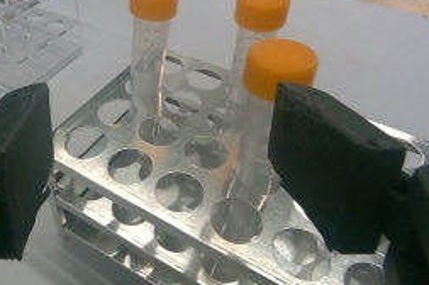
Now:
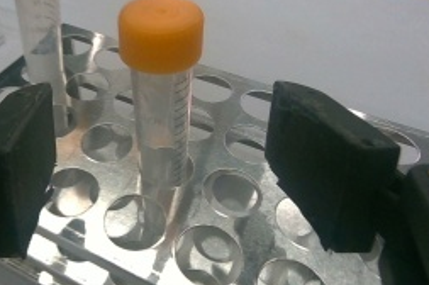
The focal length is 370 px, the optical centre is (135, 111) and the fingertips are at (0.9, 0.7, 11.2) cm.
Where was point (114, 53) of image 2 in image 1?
[204, 75]
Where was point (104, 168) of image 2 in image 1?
[206, 174]
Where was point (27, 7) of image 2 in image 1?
[138, 32]
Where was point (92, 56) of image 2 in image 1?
[184, 76]
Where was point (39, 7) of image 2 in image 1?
[147, 33]
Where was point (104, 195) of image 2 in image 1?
[207, 197]
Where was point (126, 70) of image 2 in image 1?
[223, 92]
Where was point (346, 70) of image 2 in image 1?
[408, 98]
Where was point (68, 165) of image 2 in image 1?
[176, 170]
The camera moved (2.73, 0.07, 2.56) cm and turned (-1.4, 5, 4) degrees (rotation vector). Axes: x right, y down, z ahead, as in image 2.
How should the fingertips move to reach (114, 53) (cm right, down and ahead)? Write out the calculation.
Match in image 1: (204, 75)
Lens distortion: small
Corrected for the turn = (204, 75) rotated by (1.4, -5, -4) degrees = (168, 63)
Shift in x = 168 − 114 = 54 px
Pixels from centre = 168 − 135 = 33 px
Depth = (focal length × move right − pixels from centre × move ahead) / shift = (370 × 2.73 − 33 × 2.56) / 54 = (1010.1 − 84.48) / 54 = 925.62 / 54 = 17.1 cm
Right of the camera = (x − centre x) × depth / focal length = (114 − 135) × 17.1 / 370 = -1.0 cm
Down from the camera = (y − centre y) × depth / focal length = (53 − 111) × 17.1 / 370 = -2.7 cm
From the fingertips = (right, down, depth) − fingertips = (-1.0, -2.7, 17.1) − (0.9, 0.7, 11.2) = (-1.9, -3.4, 5.9) cm
Is that point where the fingertips would close? no
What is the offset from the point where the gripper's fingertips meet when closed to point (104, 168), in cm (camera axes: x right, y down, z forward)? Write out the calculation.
Match in image 1: (206, 174)
Lens distortion: small
Corrected for the turn = (206, 174) rotated by (1.4, -5, -4) degrees = (177, 160)
Shift in x = 177 − 104 = 73 px
Pixels from centre = 177 − 135 = 42 px
Depth = (focal length × move right − pixels from centre × move ahead) / shift = (370 × 2.73 − 42 × 2.56) / 73 = (1010.1 − 107.52) / 73 = 902.58 / 73 = 12.4 cm
Right of the camera = (x − centre x) × depth / focal length = (104 − 135) × 12.4 / 370 = -1.0 cm
Down from the camera = (y − centre y) × depth / focal length = (168 − 111) × 12.4 / 370 = 1.9 cm
From the fingertips = (right, down, depth) − fingertips = (-1.0, 1.9, 12.4) − (0.9, 0.7, 11.2) = (-1.9, 1.2, 1.2) cm
Is that point where the fingertips would close? maybe
